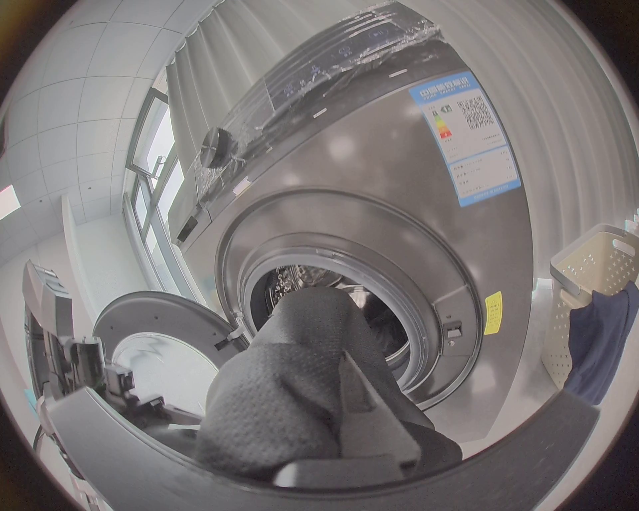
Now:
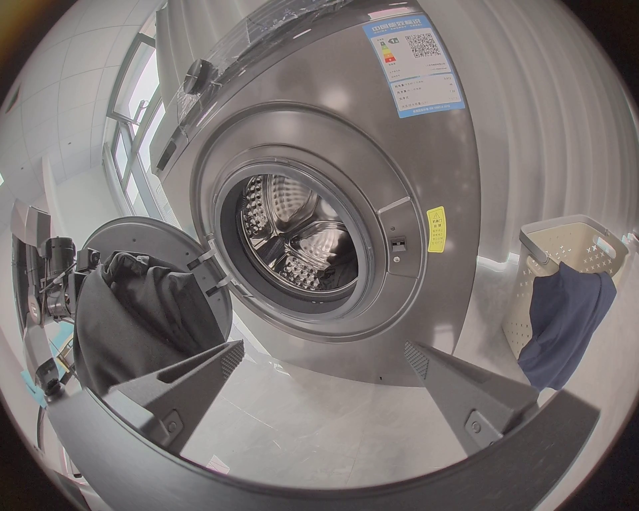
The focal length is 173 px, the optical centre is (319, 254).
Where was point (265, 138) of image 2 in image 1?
[300, 226]
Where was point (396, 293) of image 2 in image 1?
[448, 371]
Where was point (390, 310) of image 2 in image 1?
[441, 386]
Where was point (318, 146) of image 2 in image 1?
[365, 236]
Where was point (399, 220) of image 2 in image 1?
[455, 308]
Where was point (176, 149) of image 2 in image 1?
[198, 224]
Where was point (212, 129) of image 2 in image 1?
[237, 211]
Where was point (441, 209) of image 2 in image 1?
[499, 293]
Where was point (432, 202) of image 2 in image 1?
[489, 287]
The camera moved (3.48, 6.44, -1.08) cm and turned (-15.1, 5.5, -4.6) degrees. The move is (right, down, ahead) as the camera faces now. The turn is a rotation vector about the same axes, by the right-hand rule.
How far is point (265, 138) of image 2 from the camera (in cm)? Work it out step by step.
Match in image 1: (300, 226)
Lens distortion: too large to triangulate
Depth by eye ≈ 19.4 cm
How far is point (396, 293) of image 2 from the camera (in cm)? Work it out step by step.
Match in image 1: (448, 371)
Lens distortion: too large to triangulate
Depth by eye ≈ 24.1 cm
